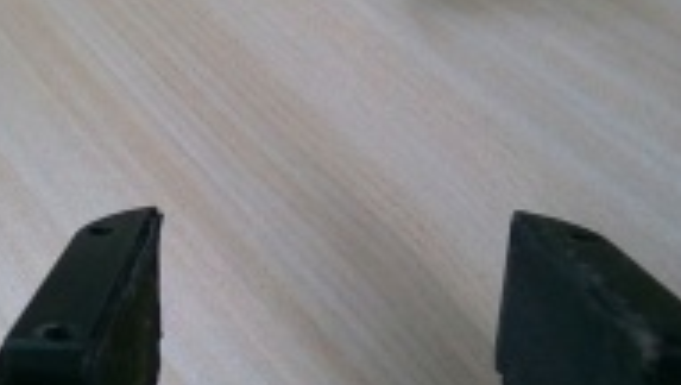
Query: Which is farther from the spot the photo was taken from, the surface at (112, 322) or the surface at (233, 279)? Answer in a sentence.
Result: The surface at (233, 279) is further away.
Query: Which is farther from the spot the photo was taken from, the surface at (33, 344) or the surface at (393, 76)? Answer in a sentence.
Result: The surface at (393, 76) is further away.
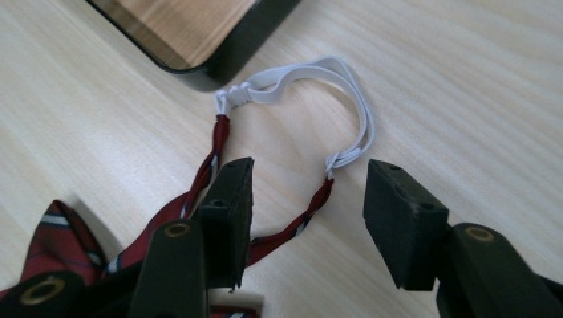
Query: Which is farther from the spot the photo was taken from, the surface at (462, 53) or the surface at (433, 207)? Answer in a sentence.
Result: The surface at (462, 53) is further away.
